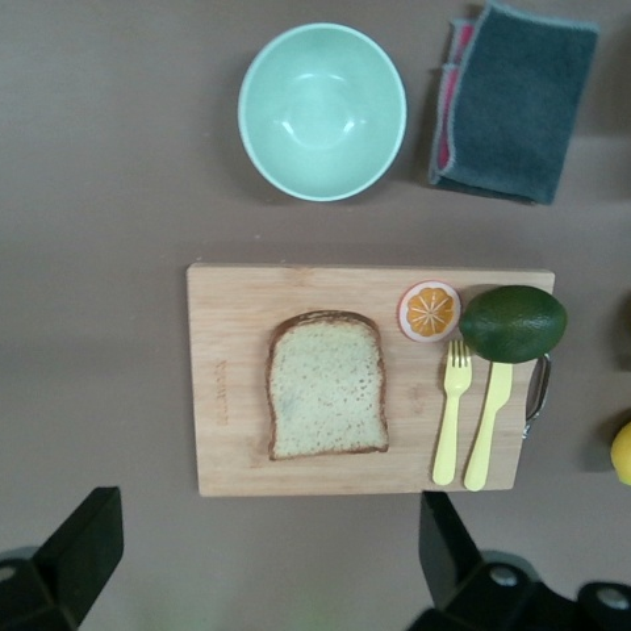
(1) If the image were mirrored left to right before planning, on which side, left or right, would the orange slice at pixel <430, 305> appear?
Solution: Left
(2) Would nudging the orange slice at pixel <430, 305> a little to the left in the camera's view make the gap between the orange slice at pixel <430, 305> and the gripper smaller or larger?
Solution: Smaller
